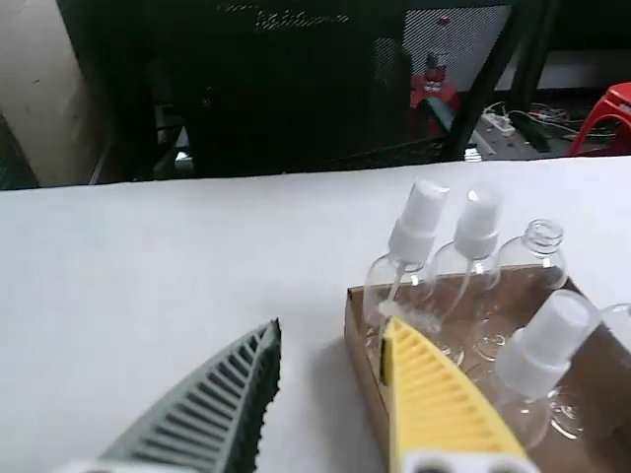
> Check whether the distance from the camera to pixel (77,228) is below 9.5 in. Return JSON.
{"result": false}
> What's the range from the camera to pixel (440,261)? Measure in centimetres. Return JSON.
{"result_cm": 26.7}
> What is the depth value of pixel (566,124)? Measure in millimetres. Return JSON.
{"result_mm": 2225}
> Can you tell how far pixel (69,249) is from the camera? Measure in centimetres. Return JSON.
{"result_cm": 40.3}
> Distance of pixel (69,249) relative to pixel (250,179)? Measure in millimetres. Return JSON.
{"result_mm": 189}
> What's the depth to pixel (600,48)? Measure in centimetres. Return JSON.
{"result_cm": 217.0}
